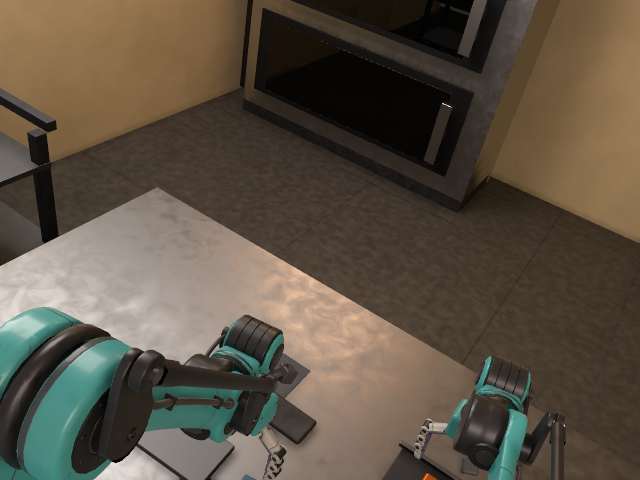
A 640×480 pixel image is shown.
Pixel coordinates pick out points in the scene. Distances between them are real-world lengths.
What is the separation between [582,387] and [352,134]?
1.894 m

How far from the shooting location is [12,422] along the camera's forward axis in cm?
36.6

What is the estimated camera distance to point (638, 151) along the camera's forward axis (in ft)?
10.946

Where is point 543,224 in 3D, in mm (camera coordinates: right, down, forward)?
(1308, -91, 3538)

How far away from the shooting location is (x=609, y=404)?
8.236 feet

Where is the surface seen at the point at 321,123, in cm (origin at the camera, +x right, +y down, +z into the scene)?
(0.9, -71.9, 373.1)

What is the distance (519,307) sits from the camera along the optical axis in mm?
2906

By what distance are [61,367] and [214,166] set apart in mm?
3128

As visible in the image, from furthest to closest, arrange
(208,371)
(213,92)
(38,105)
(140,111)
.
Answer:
(213,92)
(140,111)
(38,105)
(208,371)

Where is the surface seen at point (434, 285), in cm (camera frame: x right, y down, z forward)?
(55.4, 22.0, 292.8)

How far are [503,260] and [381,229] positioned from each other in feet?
2.169

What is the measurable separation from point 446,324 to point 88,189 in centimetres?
188.5

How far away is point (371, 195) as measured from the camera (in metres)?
3.470

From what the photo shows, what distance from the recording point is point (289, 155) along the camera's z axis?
366.8 centimetres

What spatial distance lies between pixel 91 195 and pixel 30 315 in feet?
9.204

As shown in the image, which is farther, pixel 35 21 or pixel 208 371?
pixel 35 21

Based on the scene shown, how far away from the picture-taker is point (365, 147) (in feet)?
11.901

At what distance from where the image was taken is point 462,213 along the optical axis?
3483mm

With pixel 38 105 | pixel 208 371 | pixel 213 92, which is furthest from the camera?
pixel 213 92

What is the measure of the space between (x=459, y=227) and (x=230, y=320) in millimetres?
2165

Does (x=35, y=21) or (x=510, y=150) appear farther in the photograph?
(x=510, y=150)

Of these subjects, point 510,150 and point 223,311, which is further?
point 510,150

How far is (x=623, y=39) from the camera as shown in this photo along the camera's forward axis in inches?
123.61
